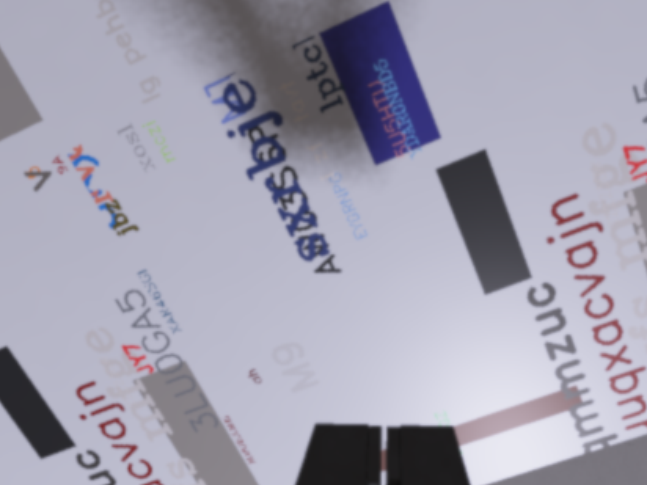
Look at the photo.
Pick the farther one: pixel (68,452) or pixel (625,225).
pixel (68,452)
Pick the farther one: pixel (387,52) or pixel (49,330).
pixel (49,330)
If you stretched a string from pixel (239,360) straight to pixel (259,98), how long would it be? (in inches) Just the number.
2.9
